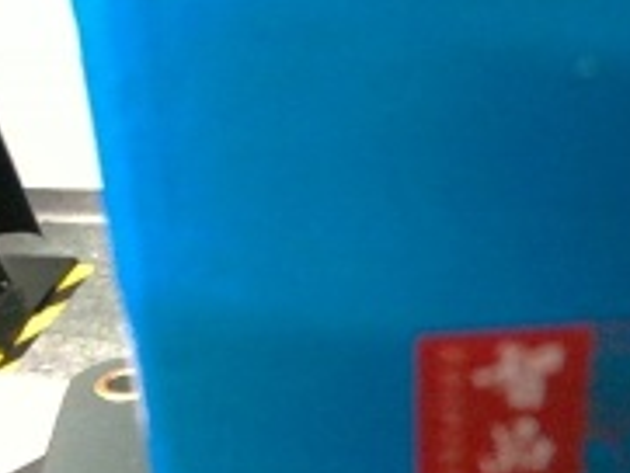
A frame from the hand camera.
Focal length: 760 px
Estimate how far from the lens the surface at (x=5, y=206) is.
Roughly 1579 millimetres from the viewpoint.
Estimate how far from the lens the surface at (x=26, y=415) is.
Roughly 515 millimetres from the viewpoint.
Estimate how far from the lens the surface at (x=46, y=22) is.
Roughly 1538 millimetres from the viewpoint.
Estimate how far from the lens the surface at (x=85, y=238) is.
Roughly 1789 millimetres from the viewpoint.
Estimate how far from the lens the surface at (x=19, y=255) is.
Roughly 1748 millimetres from the viewpoint.
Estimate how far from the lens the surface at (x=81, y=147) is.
Roughly 1715 millimetres from the viewpoint.
